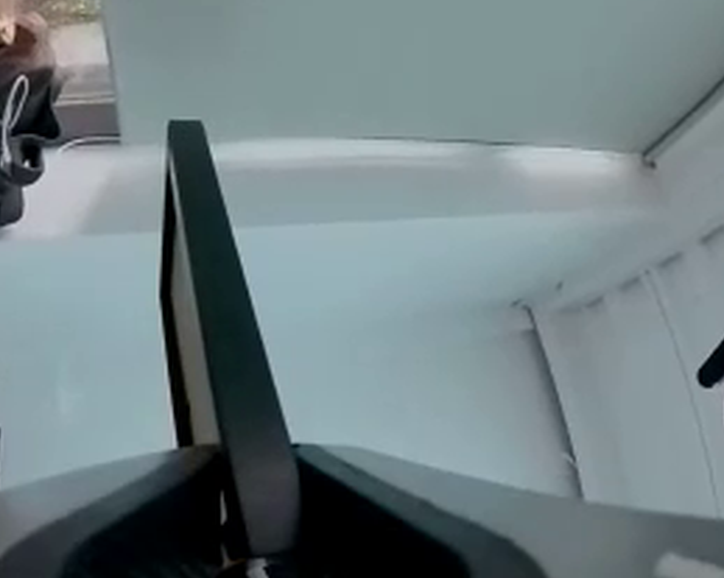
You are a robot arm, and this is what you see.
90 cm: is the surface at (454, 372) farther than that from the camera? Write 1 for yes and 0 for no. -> 1
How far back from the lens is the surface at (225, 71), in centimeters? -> Estimated at 69.2 cm.
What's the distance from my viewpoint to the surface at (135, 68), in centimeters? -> Close to 61.3 cm.
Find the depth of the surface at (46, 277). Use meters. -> I'd say 0.814 m.
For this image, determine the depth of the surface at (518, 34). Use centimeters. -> It's roughly 80.6 cm from the lens.
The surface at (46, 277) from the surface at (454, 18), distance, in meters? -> ~1.058 m
